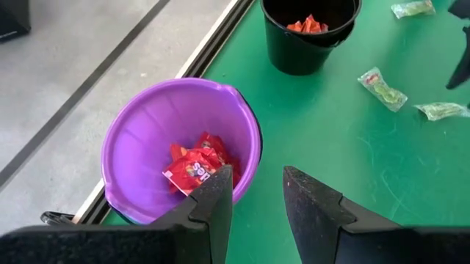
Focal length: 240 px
### For alignment with the black cup located at x=299, y=50, would you move the gripper left or right?
right

### To point my fingers straight at the black cup located at x=299, y=50, up or down in my image?
up

### Align with the purple cup located at x=186, y=106: left or right?
left

### Along the gripper's forward direction, how far do the fingertips have left to the black cup located at x=299, y=50?
11.1 inches

### Robot, how far forward along the approach axis is the purple cup located at x=186, y=106 from your fingertips?
8.3 inches

